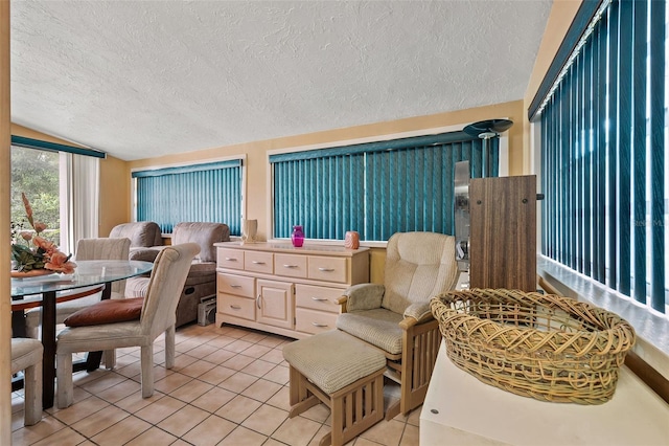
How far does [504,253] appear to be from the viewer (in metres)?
1.06

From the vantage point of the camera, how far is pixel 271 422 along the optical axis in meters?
1.73

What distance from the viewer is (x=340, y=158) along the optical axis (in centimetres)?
317

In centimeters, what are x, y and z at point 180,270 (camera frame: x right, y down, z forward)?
(-109, 34, 211)

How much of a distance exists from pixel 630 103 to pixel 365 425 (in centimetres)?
182

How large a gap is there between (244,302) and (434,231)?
2023 millimetres

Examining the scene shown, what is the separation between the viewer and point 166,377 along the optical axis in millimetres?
2219

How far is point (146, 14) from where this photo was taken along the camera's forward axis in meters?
1.90

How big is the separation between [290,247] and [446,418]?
261 centimetres

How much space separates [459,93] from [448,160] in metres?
0.55

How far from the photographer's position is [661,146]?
2.47 feet

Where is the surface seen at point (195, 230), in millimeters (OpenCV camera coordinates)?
(-1794, 102, 3848)

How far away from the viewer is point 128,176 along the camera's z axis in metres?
4.95

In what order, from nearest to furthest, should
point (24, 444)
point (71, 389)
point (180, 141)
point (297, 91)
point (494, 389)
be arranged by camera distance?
1. point (494, 389)
2. point (24, 444)
3. point (71, 389)
4. point (297, 91)
5. point (180, 141)

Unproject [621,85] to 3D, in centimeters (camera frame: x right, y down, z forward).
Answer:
(91, -43, 94)

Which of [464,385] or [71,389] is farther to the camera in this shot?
[71,389]

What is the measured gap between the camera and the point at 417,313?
5.78 ft

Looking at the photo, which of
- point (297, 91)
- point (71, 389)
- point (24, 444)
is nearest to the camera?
point (24, 444)

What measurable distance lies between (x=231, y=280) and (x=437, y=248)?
2.13 meters

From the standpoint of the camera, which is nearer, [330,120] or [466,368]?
[466,368]

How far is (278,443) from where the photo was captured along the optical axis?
157 cm

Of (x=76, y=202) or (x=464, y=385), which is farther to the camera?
(x=76, y=202)

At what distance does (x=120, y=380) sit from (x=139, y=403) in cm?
42
